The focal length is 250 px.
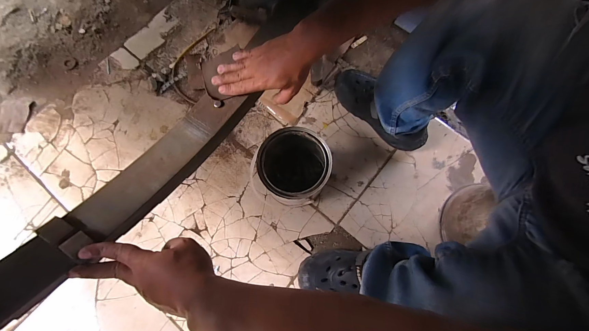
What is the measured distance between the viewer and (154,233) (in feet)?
1.990

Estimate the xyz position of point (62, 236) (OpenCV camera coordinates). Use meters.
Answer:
(-0.276, 0.084, 0.295)

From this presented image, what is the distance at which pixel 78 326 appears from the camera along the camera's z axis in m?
0.554

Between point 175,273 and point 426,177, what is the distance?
596mm

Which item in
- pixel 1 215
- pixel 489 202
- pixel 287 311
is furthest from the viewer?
pixel 1 215

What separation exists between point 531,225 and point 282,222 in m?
0.454

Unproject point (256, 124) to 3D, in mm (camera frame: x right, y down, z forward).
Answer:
(-105, -112, 681)

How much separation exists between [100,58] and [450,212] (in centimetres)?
102.3

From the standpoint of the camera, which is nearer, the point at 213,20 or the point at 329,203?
the point at 329,203

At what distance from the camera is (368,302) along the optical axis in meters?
0.175

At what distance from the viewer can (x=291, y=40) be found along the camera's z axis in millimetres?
357

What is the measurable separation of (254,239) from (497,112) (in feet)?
1.719

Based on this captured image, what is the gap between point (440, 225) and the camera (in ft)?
1.961

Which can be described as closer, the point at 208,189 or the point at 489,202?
the point at 489,202

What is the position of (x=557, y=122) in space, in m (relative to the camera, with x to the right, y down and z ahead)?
(0.298, -0.049, 0.281)

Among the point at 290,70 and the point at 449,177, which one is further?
the point at 449,177

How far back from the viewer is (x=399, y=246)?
460mm

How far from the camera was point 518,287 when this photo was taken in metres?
0.184

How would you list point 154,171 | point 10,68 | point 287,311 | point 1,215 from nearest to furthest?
point 287,311, point 154,171, point 1,215, point 10,68

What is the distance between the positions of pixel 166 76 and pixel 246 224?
0.470 metres

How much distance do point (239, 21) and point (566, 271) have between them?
0.847 meters

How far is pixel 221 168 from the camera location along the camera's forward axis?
0.649 meters

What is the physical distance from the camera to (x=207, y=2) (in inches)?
30.10
